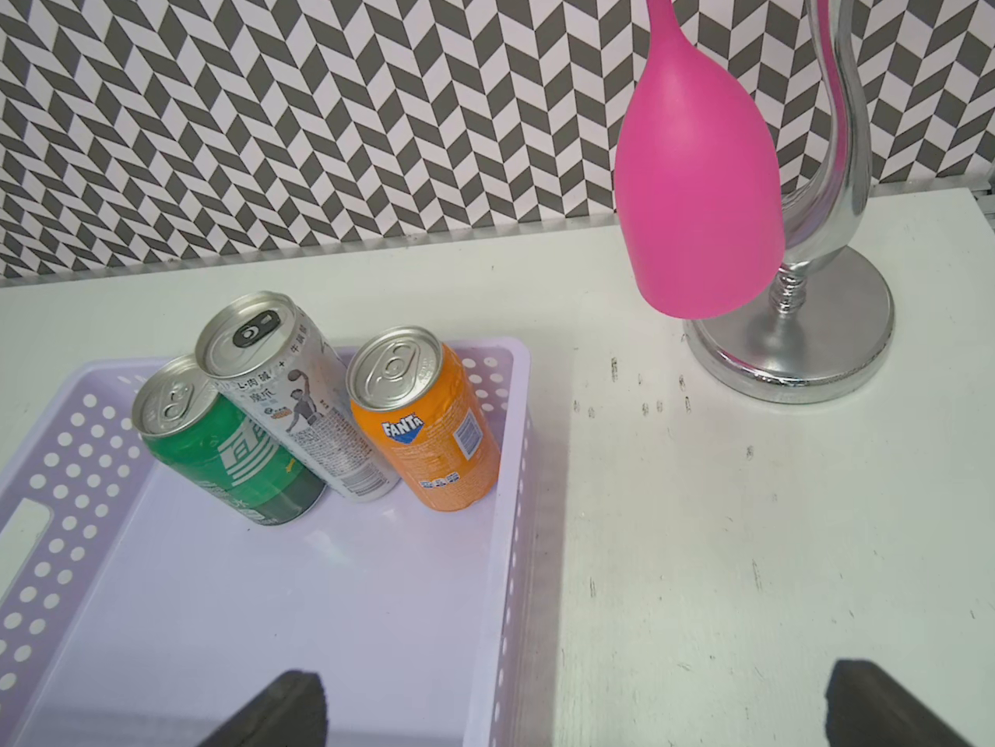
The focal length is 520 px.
Using the green can @ (233,463) as the anchor, say whether the Fanta can @ (429,438) is right or left of it in the image.
Right.
Is the Fanta can @ (429,438) small enough across to fit between gripper fingers set to 0.04m?
No.
In the wrist camera's frame, what's the left/right, up/down and forward/back translation from the silver-white can @ (315,413) to the Fanta can @ (429,438)?
0.07m right / 0.01m down / 0.01m back.
